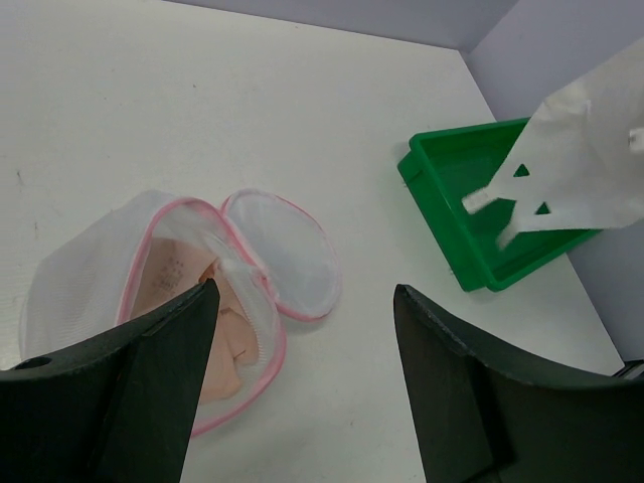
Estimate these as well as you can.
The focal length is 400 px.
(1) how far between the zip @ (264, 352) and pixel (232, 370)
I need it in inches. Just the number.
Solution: 1.2
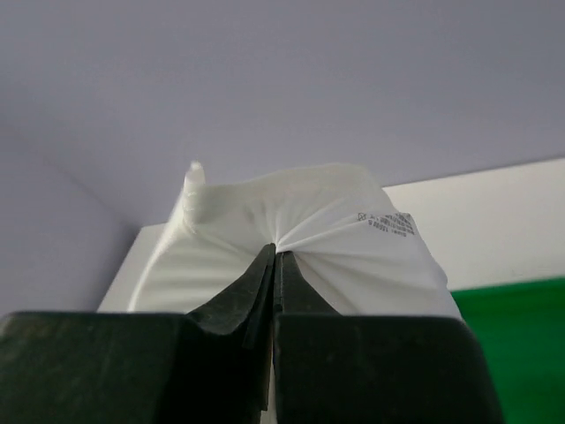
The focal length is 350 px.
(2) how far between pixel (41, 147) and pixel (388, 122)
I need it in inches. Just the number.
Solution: 29.7
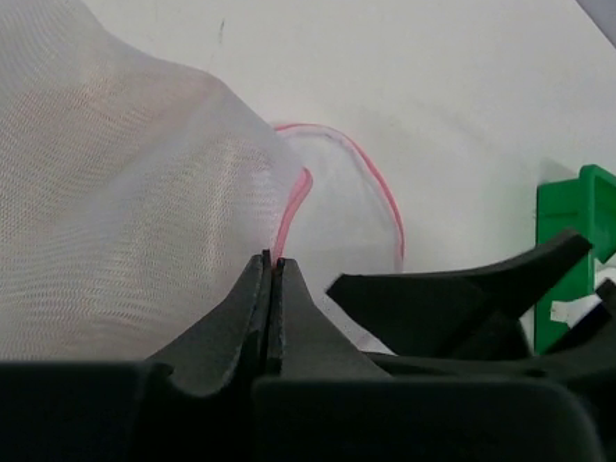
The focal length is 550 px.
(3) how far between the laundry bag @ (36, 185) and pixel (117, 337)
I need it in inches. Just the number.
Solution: 3.6
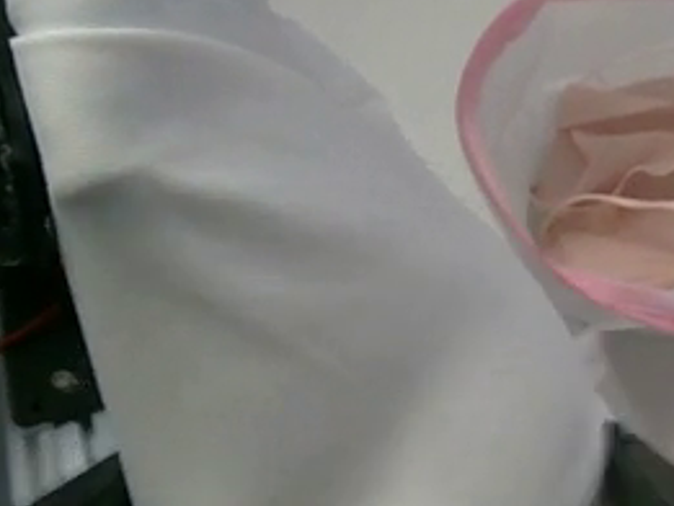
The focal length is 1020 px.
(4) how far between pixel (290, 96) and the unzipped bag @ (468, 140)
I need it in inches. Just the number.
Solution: 11.9
